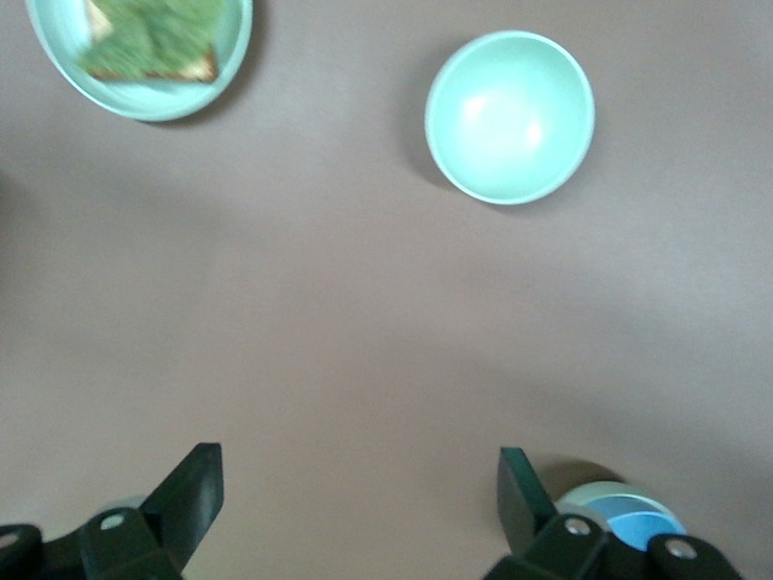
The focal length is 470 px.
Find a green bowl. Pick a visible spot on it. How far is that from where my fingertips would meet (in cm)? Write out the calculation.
Where the fingertips would meet: at (360, 472), depth ~ 16.4 cm
Green bowl: at (511, 111), depth ~ 42.4 cm
Forward = object depth - fingertip depth = 42.4 - 16.4 = 26.0 cm
Right of the fingertips ~ 12.1 cm
Down from the fingertips ~ -22.9 cm
Total distance = sqrt(forward**2 + right**2 + down**2) = sqrt(26.0**2 + 12.1**2 + (-22.9)**2) = 36.7 cm
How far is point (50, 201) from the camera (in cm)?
48.0
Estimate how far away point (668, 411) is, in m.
0.49
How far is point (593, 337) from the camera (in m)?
0.48
